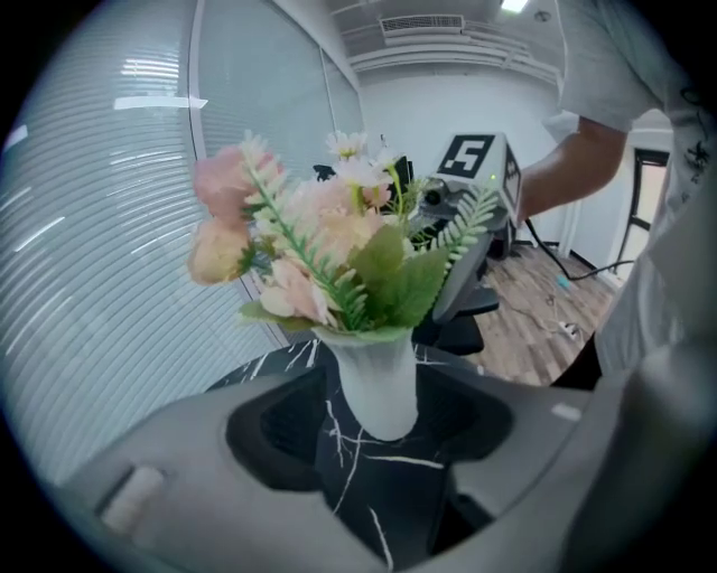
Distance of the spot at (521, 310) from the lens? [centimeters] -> 116.4 centimeters
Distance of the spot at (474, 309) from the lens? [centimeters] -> 36.9 centimeters
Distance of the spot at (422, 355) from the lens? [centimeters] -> 32.3 centimeters
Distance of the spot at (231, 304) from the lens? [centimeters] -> 44.3 centimeters
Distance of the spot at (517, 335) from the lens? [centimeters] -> 98.9 centimeters
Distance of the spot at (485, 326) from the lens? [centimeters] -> 113.9 centimeters
